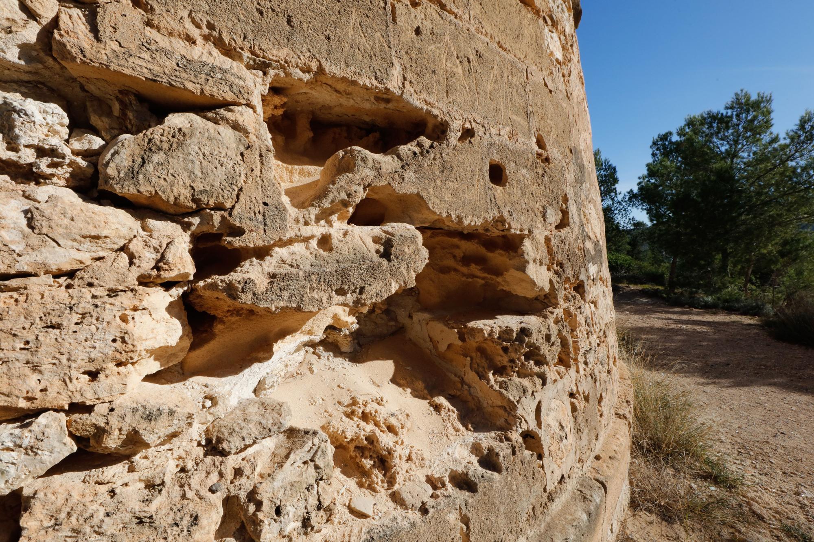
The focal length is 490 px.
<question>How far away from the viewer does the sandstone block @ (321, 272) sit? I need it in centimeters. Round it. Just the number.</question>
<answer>101</answer>
